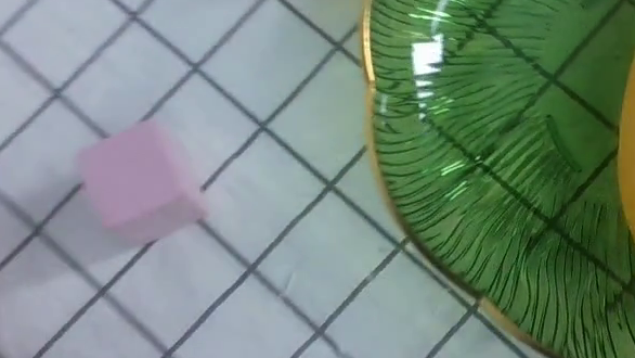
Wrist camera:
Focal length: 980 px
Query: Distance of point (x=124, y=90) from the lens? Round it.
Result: 0.47 metres
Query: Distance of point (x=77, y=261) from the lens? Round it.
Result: 0.45 metres
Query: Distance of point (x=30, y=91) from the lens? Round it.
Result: 0.48 metres
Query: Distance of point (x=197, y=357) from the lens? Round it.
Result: 0.43 metres
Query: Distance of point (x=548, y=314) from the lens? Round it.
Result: 0.37 metres
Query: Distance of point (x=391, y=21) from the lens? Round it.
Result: 0.41 metres
